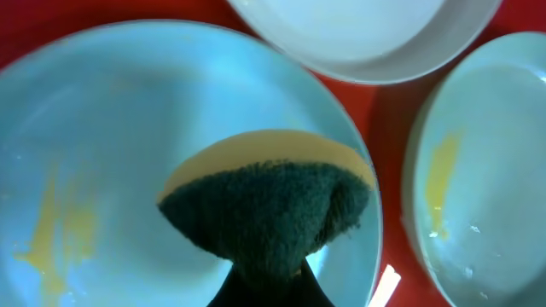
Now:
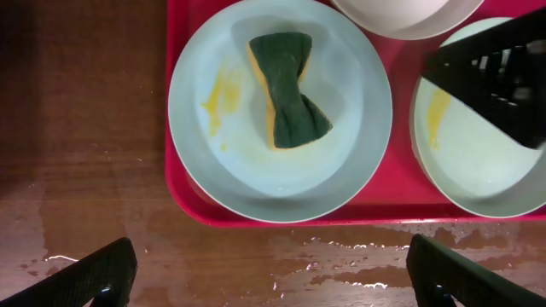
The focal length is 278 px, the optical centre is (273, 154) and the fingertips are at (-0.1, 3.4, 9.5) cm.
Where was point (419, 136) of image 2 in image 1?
[418, 222]
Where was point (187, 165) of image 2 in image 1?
out of view
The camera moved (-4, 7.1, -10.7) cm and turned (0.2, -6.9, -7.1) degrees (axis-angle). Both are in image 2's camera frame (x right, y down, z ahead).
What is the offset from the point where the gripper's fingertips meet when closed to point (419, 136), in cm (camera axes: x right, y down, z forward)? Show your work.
In image 1: (418, 222)
Lens distortion: small
Without the rotation = (418, 222) rotated by (-0.2, 6.9, 7.1) degrees = (453, 249)
Disparity in y = 249 - 136 = 113 px
Pixels from centre = 249 - 154 = 95 px
Depth = (focal length * move down - pixels from centre * move ahead) / disparity = (278 * 7.1 - 95 * (-10.7)) / 113 = (1973.8 - (-1016.5)) / 113 = 2990.3 / 113 = 26.5 cm
Right of the camera = (x - centre x) * depth / focal length = (419 - 273) * 26.5 / 278 = 13.9 cm
Down from the camera = (y - centre y) * depth / focal length = (136 - 154) * 26.5 / 278 = -1.7 cm
Offset = (right, down, depth) - fingertips = (13.9, -1.7, 26.5) - (-0.1, 3.4, 9.5) = (14.0, -5.1, 17.0) cm
Would the fingertips close on that exact spot? no
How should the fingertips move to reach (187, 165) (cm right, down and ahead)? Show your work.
In image 1: out of view, so can't triangulate
Estimated depth: about 21.8 cm
Right of the camera = (x - centre x) * depth / focal length = (187 - 273) * 21.8 / 278 = -6.7 cm
Down from the camera = (y - centre y) * depth / focal length = (165 - 154) * 21.8 / 278 = 0.9 cm
Offset = (right, down, depth) - fingertips = (-6.7, 0.9, 21.8) - (-0.1, 3.4, 9.5) = (-6.6, -2.5, 12.3) cm
Would the fingertips close on that exact spot? no
